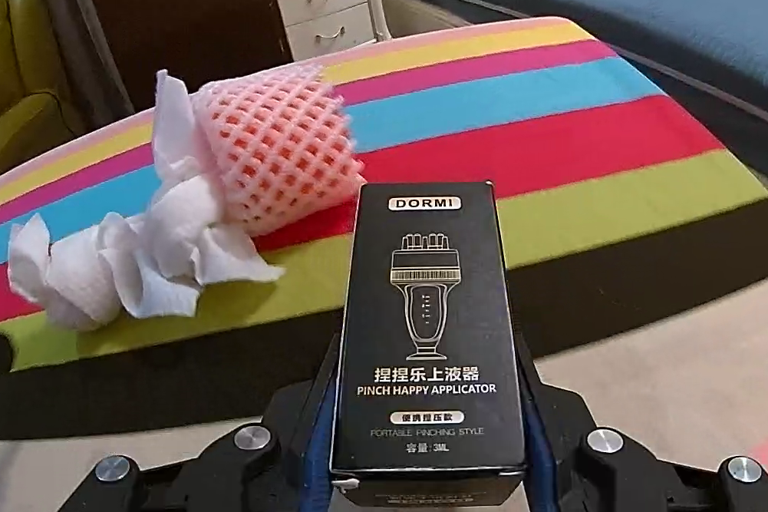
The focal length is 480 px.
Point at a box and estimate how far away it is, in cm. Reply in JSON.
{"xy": [429, 429], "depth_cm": 8.8}
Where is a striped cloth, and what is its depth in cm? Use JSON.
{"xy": [667, 294], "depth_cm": 17.1}
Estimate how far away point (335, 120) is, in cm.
22.2
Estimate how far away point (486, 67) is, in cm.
34.0
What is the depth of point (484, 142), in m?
0.265
